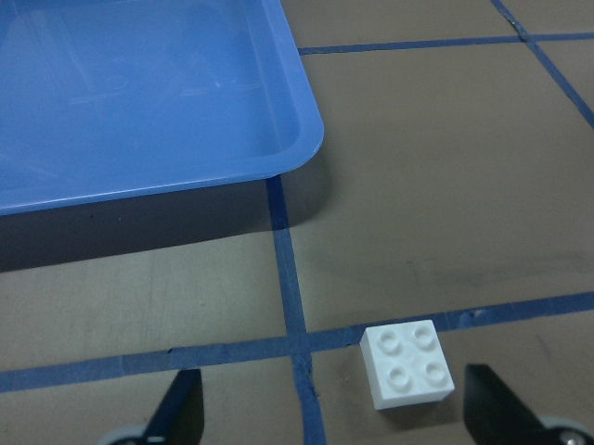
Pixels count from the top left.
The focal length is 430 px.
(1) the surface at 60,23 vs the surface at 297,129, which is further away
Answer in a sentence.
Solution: Comparing the surface at 60,23 with the surface at 297,129, the object at greater depth is the surface at 60,23.
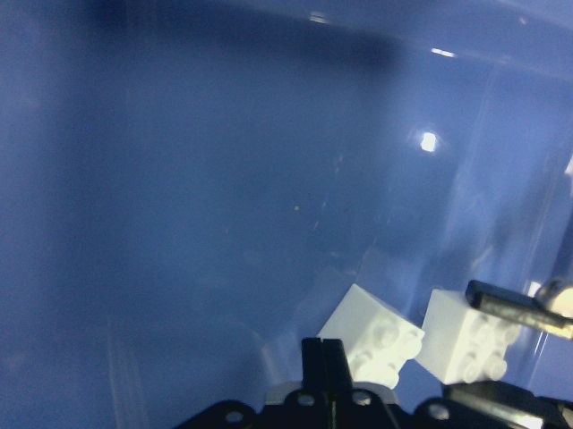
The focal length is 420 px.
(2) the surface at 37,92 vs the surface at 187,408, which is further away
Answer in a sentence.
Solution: Comparing the surface at 37,92 with the surface at 187,408, the object at greater depth is the surface at 187,408.
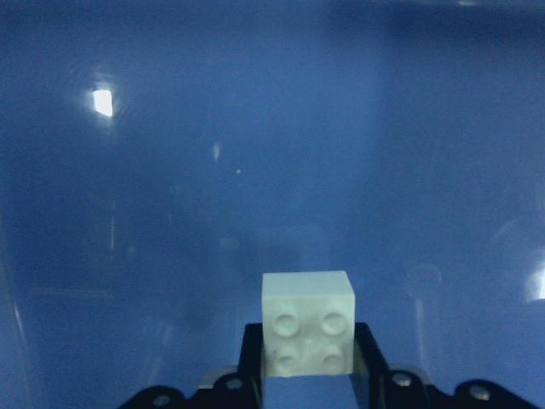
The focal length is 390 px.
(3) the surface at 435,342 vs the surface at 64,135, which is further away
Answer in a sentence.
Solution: Comparing the surface at 435,342 with the surface at 64,135, the object at greater depth is the surface at 435,342.
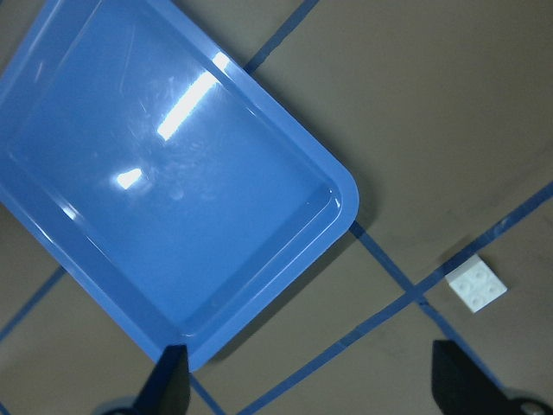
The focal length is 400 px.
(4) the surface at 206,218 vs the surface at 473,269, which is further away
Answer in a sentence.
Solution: Comparing the surface at 206,218 with the surface at 473,269, the object at greater depth is the surface at 206,218.
